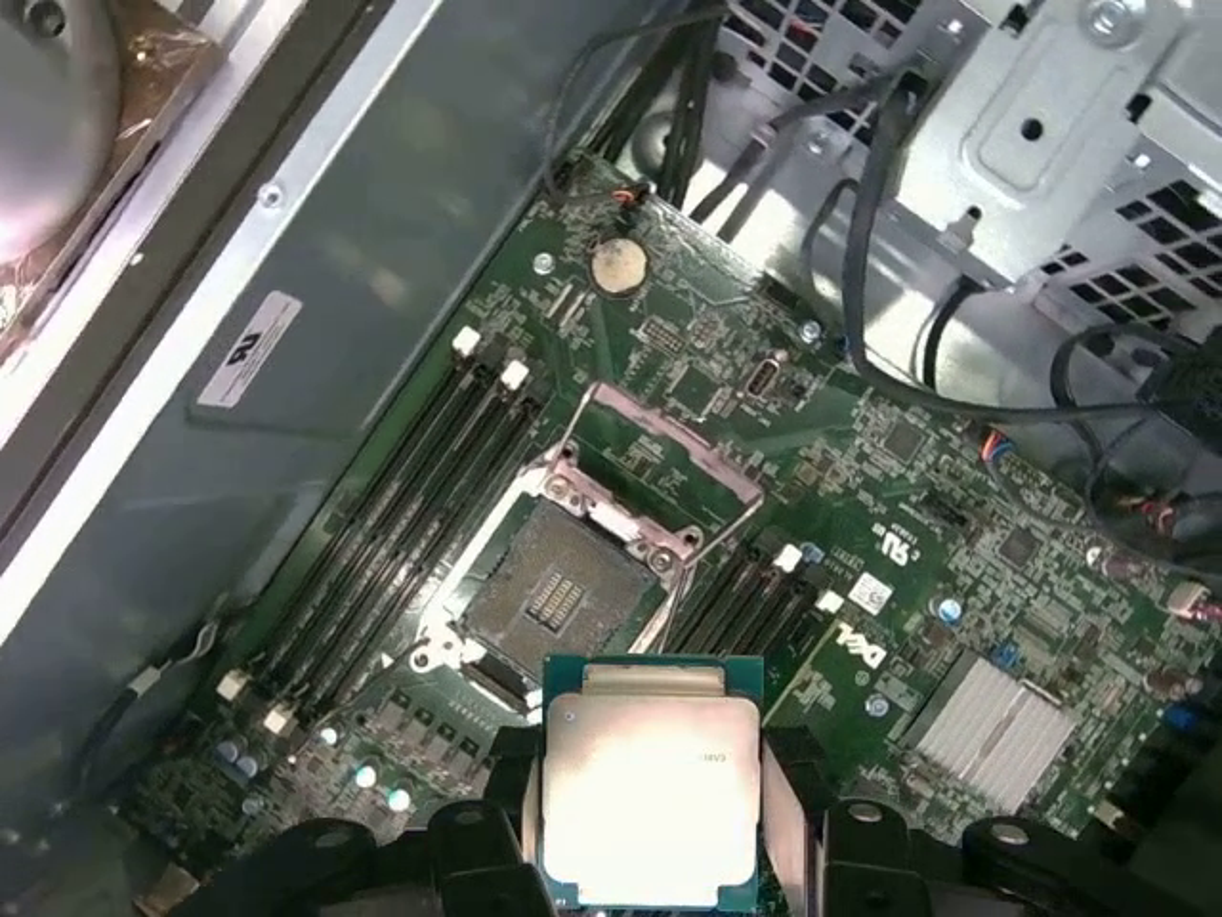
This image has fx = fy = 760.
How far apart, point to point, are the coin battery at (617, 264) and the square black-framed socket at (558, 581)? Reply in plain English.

The distance from the coin battery to the square black-framed socket is 11.8 cm.

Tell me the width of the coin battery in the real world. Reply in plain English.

The coin battery is roughly 2.0 cm across.

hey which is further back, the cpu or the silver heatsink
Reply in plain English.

For the cpu versus the silver heatsink, the deeper object is the silver heatsink.

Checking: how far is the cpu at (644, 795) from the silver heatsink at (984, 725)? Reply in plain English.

From the cpu to the silver heatsink it is 18.0 cm.

